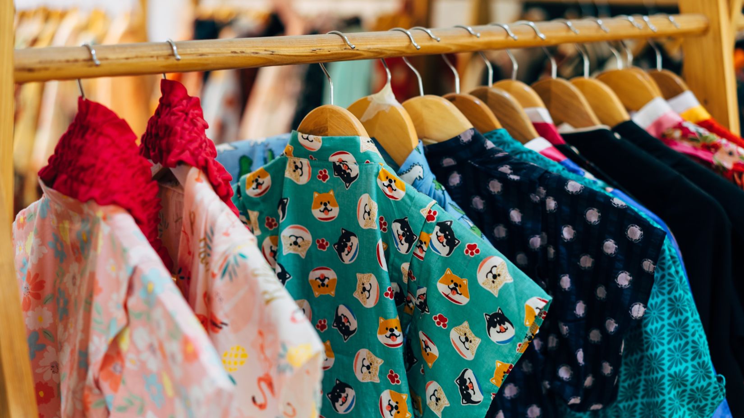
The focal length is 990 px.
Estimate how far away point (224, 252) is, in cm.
117.3
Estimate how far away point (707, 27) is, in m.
1.88
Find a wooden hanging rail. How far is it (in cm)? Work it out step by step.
Location: (317, 50)
Edges: (15, 65), (707, 24)
Apparent size = √((707 − 15)² + (65 − 24)²) = 693 px
Actual size ≈ 91.3 cm
Distance = focal length × actual size ÷ apparent size = 990 × 91.3 ÷ 693 = 130.4 cm
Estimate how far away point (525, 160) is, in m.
1.50
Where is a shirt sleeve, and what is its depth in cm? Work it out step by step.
Location: (464, 317)
Edges: (464, 225), (464, 413)
Apparent size = 413 − 225 = 188 px
Actual size ≈ 25.5 cm
Distance = focal length × actual size ÷ apparent size = 990 × 25.5 ÷ 188 = 134.3 cm
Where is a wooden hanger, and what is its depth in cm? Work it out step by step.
Location: (432, 109)
Edges: (398, 27), (446, 139)
Apparent size = √((446 − 398)² + (139 − 27)²) = 122 px
Actual size ≈ 18.7 cm
Distance = focal length × actual size ÷ apparent size = 990 × 18.7 ÷ 122 = 151.7 cm
